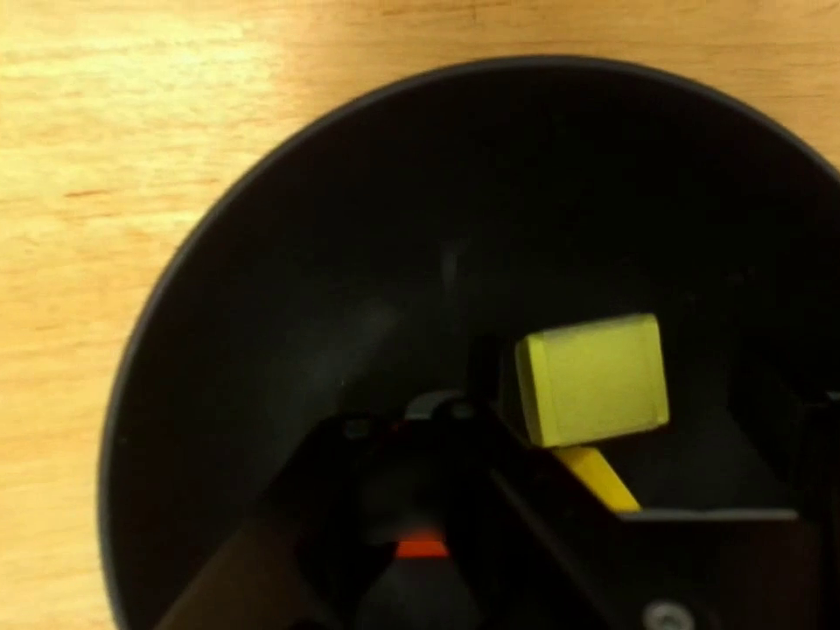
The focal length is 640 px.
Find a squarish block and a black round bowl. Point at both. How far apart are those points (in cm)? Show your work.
Squarish block: pixel (597, 381), depth ≈ 16.3 cm
Black round bowl: pixel (545, 175), depth ≈ 16.4 cm
Offset across the image ≈ 5.4 cm
Depth offset = 16.4 - 16.3 = 0.1 cm
Straight-line distance = √(offset across the image² + depth offset²) = √(5.4² + 0.1²) = 5.4 cm
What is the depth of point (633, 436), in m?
0.20
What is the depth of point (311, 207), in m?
0.14
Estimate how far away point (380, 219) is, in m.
0.16
